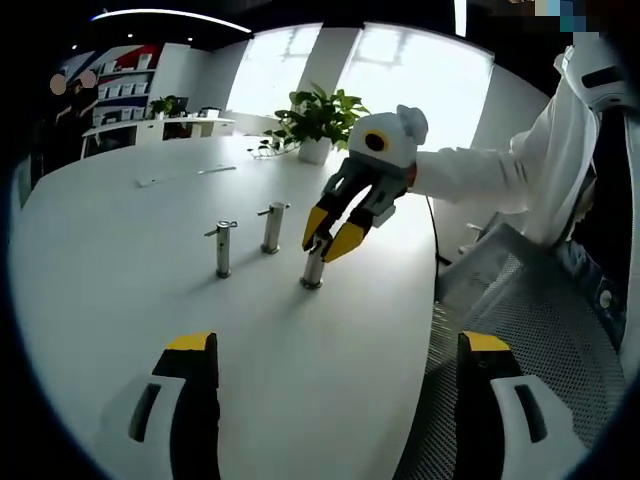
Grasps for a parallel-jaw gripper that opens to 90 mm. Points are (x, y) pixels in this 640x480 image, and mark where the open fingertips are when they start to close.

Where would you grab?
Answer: [[215, 242], [231, 259]]

